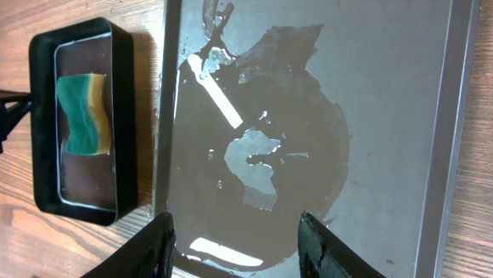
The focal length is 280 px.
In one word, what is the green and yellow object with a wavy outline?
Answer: Sponge
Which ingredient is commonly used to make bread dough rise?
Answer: Yeast
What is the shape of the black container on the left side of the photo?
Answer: The black container is rectangular with rounded corners.
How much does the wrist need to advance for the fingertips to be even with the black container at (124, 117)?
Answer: approx. 259 mm
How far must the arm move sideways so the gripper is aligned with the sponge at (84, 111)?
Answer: left by 211 mm
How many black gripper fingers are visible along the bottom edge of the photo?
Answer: Two black gripper fingers are visible along the bottom edge.
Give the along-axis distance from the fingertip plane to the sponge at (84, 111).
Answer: approx. 278 mm
